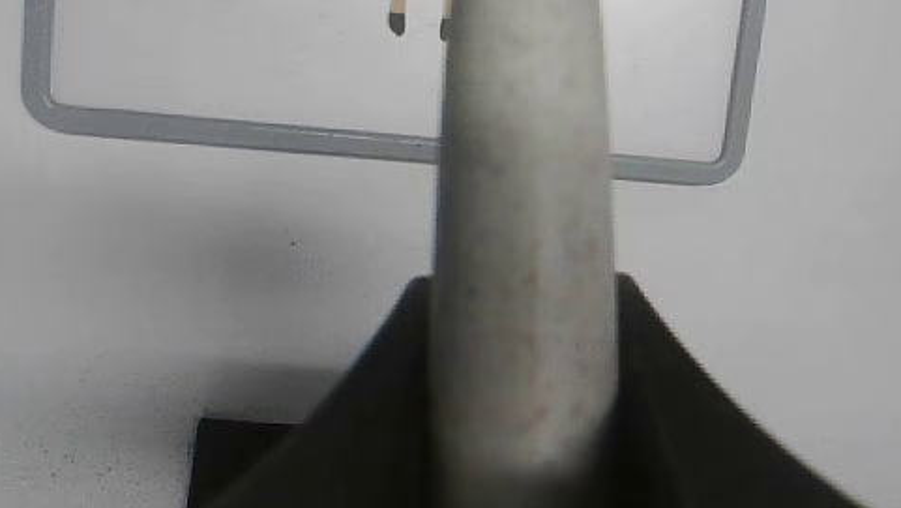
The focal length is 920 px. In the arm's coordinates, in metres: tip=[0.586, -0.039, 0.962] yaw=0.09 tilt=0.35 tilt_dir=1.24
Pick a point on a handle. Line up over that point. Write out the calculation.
Handle: at (519, 156)
Where the gripper would land: (523, 351)
Error right in the picture ≈ -0.005 m
Error up in the picture ≈ 0.029 m
Picture right, in the arm's axes = (cos(yaw), sin(yaw)) = (cos(0.09), sin(0.09)) = (0.996, 0.090)
Picture up, in the arm's axes = (-sin(yaw), cos(yaw)) = (-0.090, 0.996)
Move = error right × picture right + error up × picture up = -0.005 × (0.996, 0.090) + 0.029 × (-0.090, 0.996) = (-0.008, 0.028) m
New position = tip + move = (0.586, -0.039) + (-0.008, 0.028) = (0.578, -0.011) m
Distance to move = √((-0.008)² + 0.028²) = 0.029 m
Lined up before moving (within 0.02 m)? 0.029 ≥ 0.02, so no
